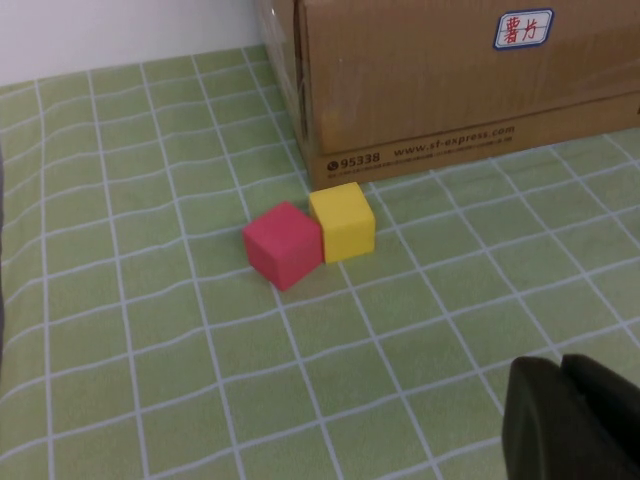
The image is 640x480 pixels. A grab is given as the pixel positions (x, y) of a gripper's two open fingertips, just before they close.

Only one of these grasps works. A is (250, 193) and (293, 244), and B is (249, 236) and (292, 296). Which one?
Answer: B

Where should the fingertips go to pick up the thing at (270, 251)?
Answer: [[235, 256], [304, 286]]

